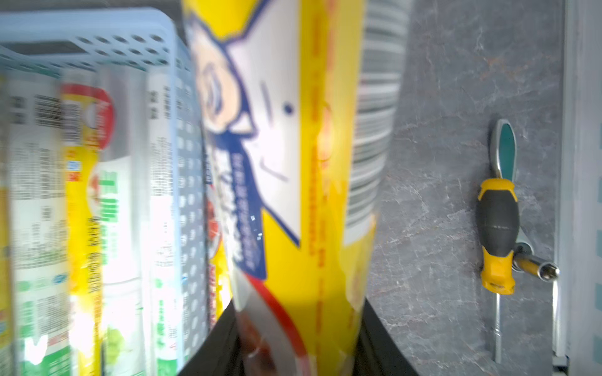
Q1. Estimate the real-world distance between the point at 84,208 and the point at 110,343.
a: 20cm
b: 12cm
A1. b

Q2. What's the camera depth reading for the point at 110,343?
a: 10cm
b: 19cm
c: 6cm
d: 36cm
A2. b

Q3. So is the point at 84,208 further from the camera than 41cm, would you say?
a: No
b: Yes
A3. a

Q4. Please give distance of the point at 472,252 from the point at 515,177.
a: 19cm
b: 9cm
A4. b

Q5. How far from the camera would you say the point at 488,231 is?
a: 38cm
b: 12cm
c: 21cm
A5. c

Q6. The point at 472,252 and the point at 75,183: which one is nearer to the camera?
a: the point at 472,252
b: the point at 75,183
A6. b

